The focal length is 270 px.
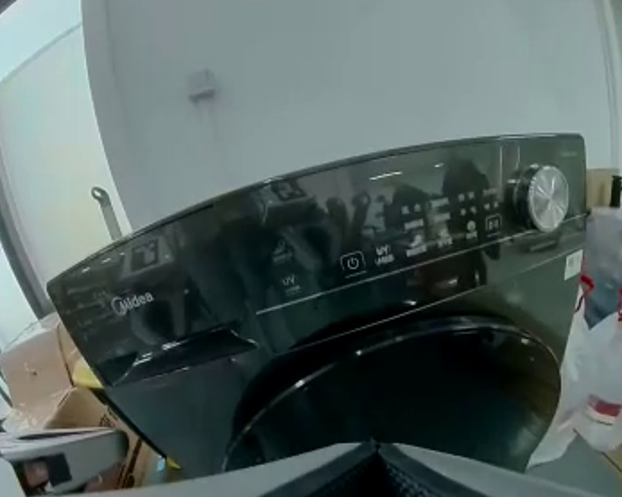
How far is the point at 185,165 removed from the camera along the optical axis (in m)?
0.898

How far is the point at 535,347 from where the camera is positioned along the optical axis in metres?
0.212

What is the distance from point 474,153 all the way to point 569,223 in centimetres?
15.4

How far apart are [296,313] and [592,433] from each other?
3.188 feet

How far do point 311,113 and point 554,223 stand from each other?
83.1 centimetres

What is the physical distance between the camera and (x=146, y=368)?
9.09 inches

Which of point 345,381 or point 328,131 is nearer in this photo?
point 345,381

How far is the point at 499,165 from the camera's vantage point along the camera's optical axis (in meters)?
0.200

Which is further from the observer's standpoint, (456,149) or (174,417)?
(174,417)

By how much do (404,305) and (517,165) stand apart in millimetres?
167

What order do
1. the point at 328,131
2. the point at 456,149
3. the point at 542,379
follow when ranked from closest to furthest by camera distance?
the point at 456,149
the point at 542,379
the point at 328,131

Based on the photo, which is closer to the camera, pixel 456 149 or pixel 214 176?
pixel 456 149

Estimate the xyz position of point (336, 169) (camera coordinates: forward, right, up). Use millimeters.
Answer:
(197, 17, 57)

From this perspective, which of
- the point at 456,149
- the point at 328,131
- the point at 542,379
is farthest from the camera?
the point at 328,131

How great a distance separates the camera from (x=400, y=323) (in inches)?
8.72

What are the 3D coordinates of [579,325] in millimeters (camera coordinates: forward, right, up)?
(378, 569, -138)

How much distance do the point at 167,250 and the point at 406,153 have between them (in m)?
0.193

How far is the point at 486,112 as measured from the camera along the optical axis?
2.919ft

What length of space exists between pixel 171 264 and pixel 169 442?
219 millimetres

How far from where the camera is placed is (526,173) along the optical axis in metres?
0.200

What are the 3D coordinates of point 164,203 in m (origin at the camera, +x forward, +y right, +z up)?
(0.917, -0.495, 0.162)

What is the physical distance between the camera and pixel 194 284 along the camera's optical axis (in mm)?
212

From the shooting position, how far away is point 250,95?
0.862 metres
